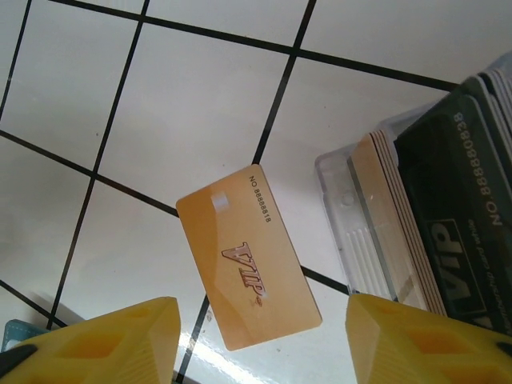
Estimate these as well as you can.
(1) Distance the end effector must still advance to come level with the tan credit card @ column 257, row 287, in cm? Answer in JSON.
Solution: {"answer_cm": 5.5}
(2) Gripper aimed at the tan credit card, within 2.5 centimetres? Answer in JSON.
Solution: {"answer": false}
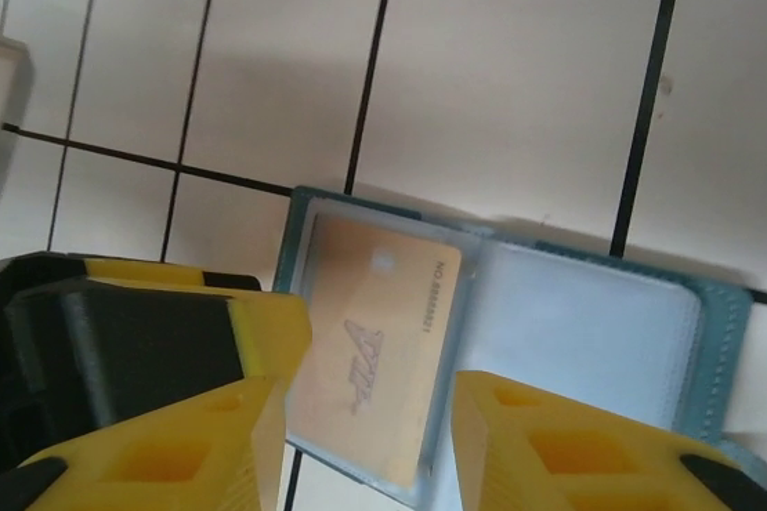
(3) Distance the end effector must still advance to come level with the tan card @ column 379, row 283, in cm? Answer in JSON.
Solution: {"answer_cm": 9.4}
